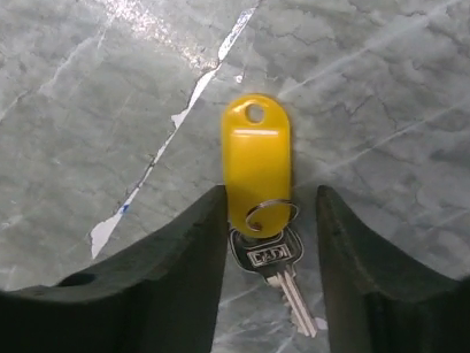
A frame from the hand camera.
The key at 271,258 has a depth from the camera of 15.6 cm.
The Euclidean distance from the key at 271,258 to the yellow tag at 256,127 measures 4.8 cm.
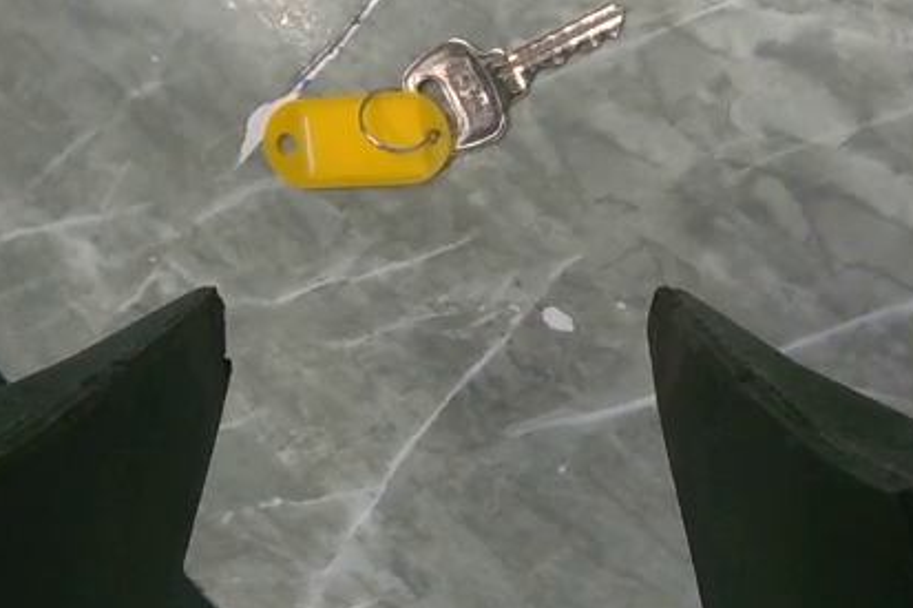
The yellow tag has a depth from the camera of 20.5 cm.
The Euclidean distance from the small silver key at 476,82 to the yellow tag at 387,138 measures 2.4 cm.
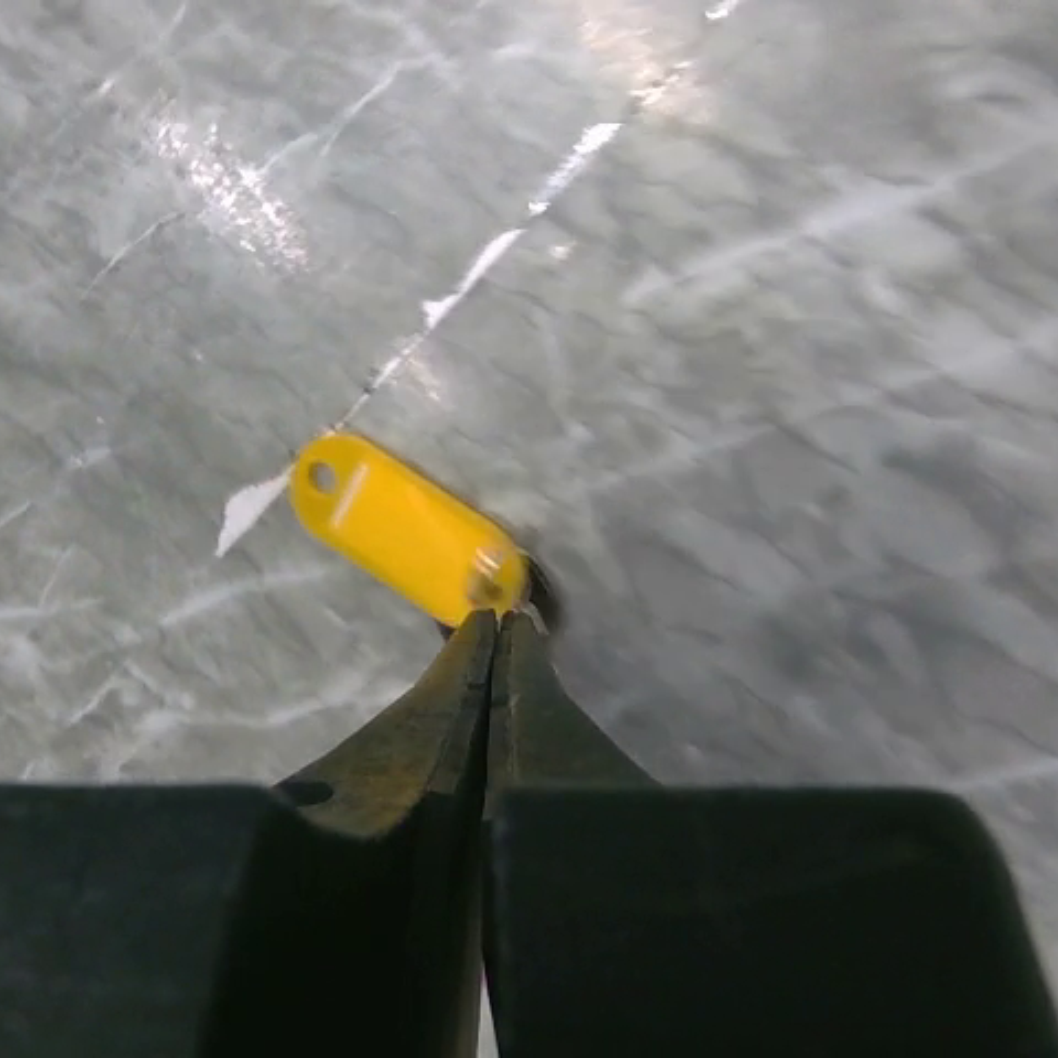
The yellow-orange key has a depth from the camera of 16.2 cm.
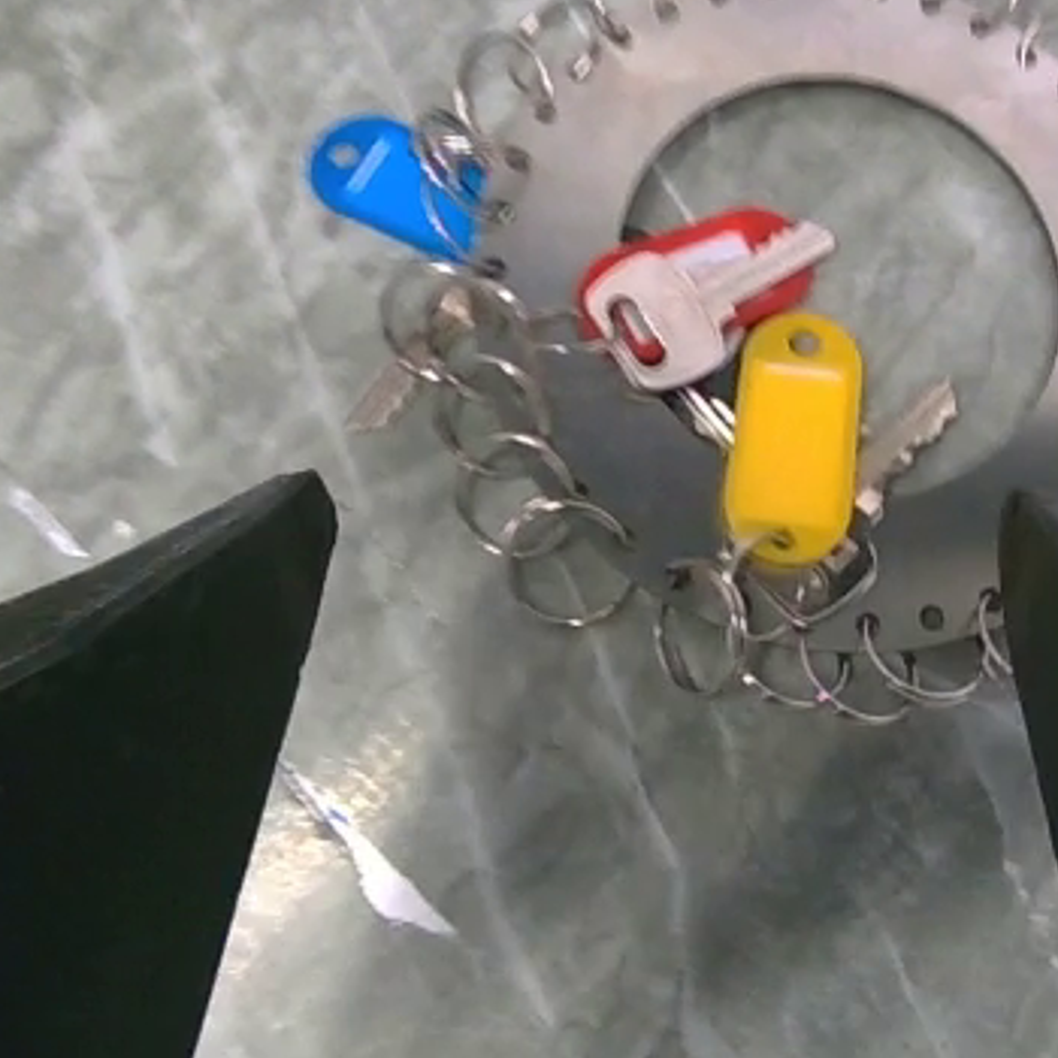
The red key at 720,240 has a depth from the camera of 22.8 cm.
